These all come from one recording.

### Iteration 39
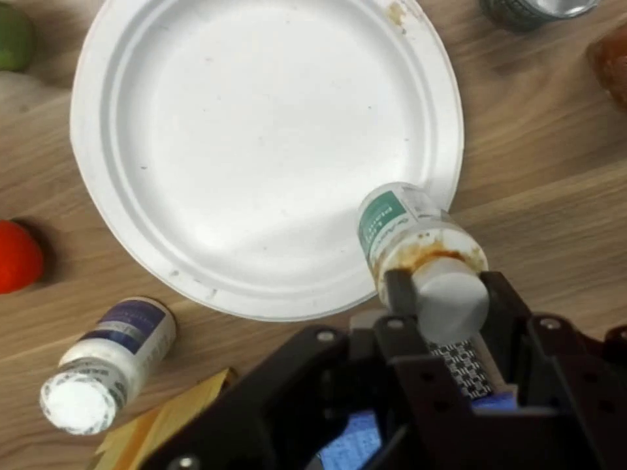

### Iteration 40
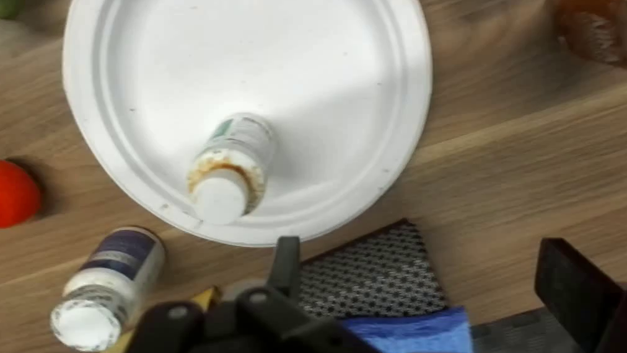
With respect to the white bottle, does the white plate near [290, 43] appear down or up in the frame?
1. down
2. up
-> 2.
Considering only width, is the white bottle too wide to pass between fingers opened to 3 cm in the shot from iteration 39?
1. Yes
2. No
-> 1.
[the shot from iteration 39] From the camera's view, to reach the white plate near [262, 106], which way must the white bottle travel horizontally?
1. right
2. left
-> 1.
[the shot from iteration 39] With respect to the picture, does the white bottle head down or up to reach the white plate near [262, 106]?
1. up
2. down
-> 1.
